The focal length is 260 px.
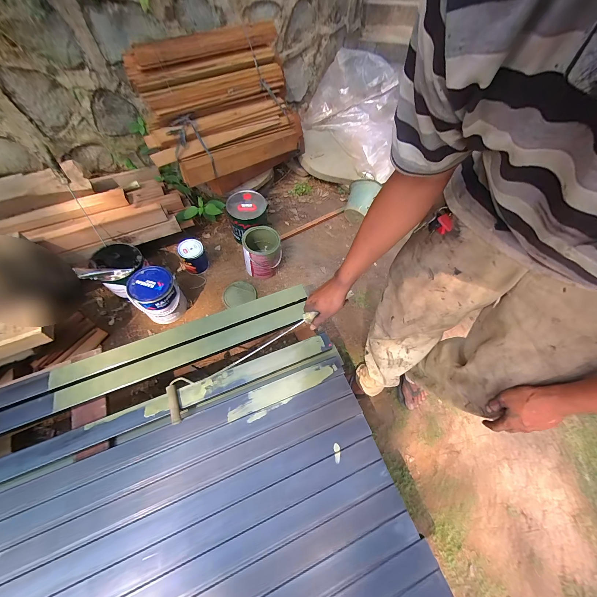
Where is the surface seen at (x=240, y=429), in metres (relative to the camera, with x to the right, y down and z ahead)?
(-0.159, 0.355, 0.706)

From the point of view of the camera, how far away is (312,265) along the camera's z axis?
132.6 centimetres

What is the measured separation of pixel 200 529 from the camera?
23.86 inches

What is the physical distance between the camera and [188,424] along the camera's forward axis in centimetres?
70.4

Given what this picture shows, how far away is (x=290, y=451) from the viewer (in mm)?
685

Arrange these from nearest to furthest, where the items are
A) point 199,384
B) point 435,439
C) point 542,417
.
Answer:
point 542,417 → point 199,384 → point 435,439

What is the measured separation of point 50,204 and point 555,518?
2.227 m

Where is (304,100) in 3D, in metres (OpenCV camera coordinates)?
(0.038, -1.330, 1.749)

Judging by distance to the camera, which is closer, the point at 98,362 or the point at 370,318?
the point at 98,362

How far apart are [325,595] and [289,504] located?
18.0 centimetres

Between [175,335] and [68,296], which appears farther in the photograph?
[68,296]

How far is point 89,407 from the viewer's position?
2.401ft

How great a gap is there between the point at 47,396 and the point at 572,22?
3.664 ft

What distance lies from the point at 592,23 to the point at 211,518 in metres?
0.901

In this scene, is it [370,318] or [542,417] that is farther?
[370,318]

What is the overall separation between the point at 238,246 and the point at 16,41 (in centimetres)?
100.5

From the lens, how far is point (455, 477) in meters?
0.919

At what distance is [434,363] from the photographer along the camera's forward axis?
29.82 inches

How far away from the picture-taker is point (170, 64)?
1017mm

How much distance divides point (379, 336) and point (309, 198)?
1079 mm

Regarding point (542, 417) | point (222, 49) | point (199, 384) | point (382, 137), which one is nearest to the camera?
point (542, 417)

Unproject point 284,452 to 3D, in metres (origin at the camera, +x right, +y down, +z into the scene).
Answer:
(-0.037, 0.404, 0.684)

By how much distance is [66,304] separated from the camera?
111.9cm
